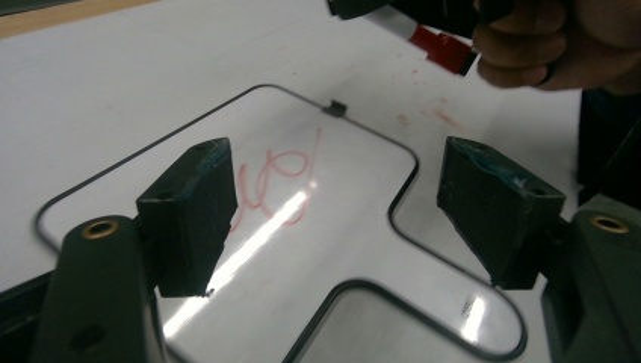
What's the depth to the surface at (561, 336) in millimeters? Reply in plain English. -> 65mm or so.
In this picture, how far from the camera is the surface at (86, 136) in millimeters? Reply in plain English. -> Close to 228mm.
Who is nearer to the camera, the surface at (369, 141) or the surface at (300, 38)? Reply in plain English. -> The surface at (369, 141) is in front.
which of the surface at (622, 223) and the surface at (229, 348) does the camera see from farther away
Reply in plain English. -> Farther: the surface at (229, 348)
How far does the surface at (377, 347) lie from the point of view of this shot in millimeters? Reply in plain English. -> Close to 157mm.
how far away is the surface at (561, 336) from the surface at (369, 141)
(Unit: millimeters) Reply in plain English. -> approx 210mm
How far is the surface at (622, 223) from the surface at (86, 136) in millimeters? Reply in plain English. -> ~280mm
